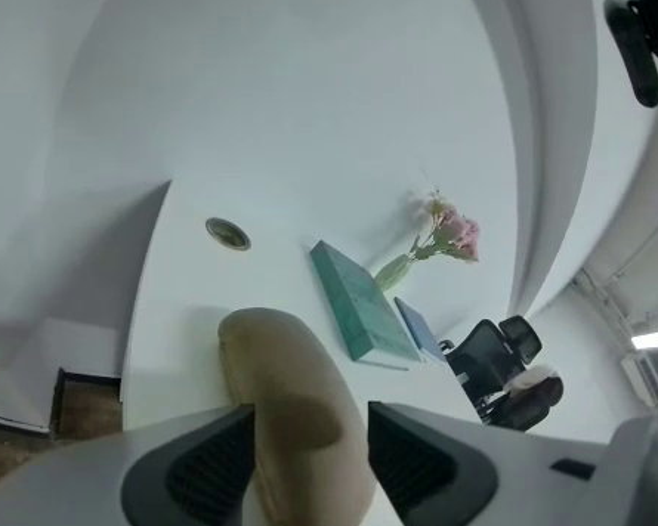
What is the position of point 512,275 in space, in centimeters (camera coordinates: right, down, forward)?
(121.8, 4.2, 127.2)

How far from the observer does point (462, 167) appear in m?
0.485

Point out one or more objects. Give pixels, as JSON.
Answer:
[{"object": "tan glasses case", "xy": [292, 408]}]

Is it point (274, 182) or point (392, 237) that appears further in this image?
point (392, 237)

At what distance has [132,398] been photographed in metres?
0.082

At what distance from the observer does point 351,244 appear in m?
0.525

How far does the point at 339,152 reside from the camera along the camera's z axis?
0.366 meters

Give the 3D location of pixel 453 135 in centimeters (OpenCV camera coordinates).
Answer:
(25.4, -26.9, 41.3)

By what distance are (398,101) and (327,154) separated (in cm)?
14.9

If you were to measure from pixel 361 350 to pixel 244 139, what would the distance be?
0.333 m

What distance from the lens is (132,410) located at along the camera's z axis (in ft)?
0.255

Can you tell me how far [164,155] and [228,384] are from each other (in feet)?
1.011

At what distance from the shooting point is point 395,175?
1.437ft

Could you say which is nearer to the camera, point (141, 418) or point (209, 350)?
point (141, 418)

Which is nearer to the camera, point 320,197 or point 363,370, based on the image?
point 363,370

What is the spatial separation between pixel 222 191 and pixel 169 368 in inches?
11.43

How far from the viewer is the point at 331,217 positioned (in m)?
0.454

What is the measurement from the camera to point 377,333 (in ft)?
0.971
